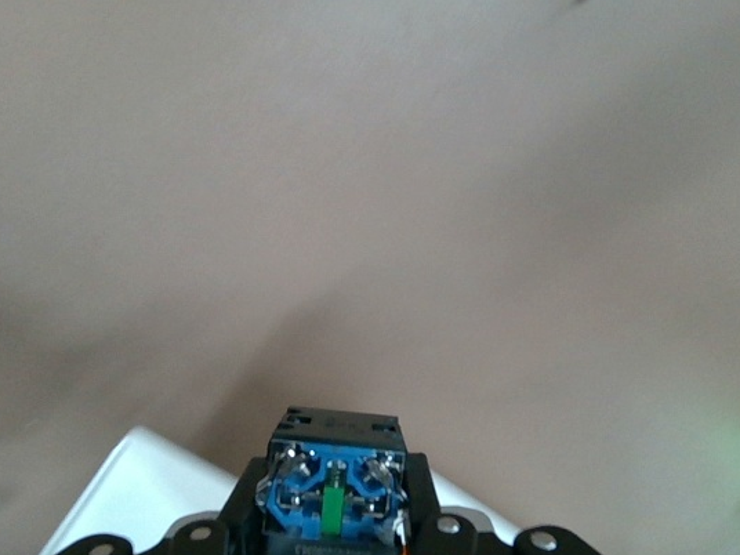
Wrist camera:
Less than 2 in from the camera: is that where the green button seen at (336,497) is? No.
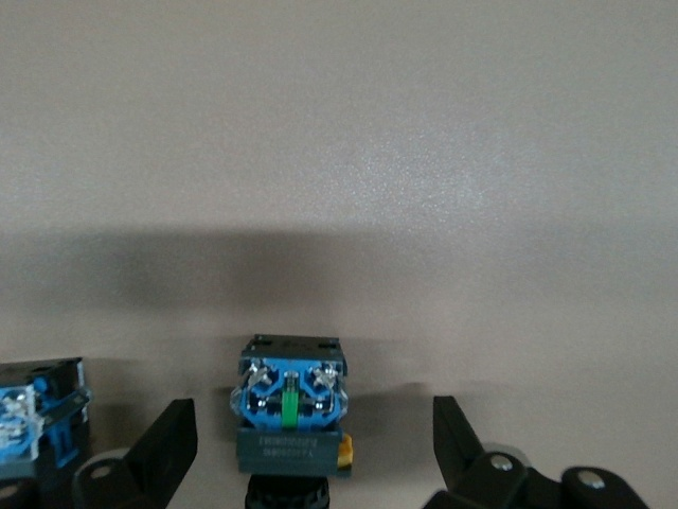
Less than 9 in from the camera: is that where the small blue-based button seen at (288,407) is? Yes.
